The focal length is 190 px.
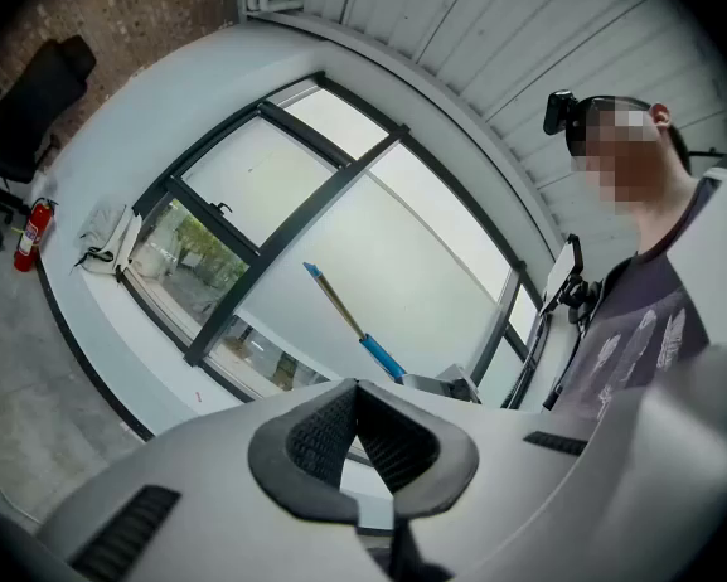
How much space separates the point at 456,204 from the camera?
148.3cm

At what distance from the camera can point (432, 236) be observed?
1.341 metres

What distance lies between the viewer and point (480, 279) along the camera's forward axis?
1.512 m

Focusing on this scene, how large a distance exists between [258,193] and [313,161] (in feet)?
1.405

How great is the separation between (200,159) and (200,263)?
0.718 meters

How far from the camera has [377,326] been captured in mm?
1164

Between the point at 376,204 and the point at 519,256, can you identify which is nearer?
the point at 376,204

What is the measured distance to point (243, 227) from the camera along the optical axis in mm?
971

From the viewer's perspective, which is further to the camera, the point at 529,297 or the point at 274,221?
the point at 529,297

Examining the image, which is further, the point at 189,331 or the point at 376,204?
the point at 376,204

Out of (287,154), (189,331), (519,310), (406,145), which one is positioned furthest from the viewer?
(519,310)

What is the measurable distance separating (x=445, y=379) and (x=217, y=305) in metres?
1.139

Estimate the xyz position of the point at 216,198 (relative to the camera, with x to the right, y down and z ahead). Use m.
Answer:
(-0.899, -0.571, 0.913)

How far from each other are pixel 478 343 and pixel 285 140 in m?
2.153

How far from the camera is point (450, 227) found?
143.1 cm

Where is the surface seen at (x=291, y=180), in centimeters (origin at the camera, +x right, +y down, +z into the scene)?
(-45.7, -71.2, 107.4)

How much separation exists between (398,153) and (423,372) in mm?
1686

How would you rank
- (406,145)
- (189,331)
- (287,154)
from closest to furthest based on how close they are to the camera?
(189,331) < (287,154) < (406,145)

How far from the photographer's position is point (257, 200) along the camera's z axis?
39.46 inches

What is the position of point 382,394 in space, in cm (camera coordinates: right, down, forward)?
(1.0, 5.2, 8.9)

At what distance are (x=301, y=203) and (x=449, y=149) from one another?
1236mm

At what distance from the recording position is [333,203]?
109.8 cm

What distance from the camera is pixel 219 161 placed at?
918mm
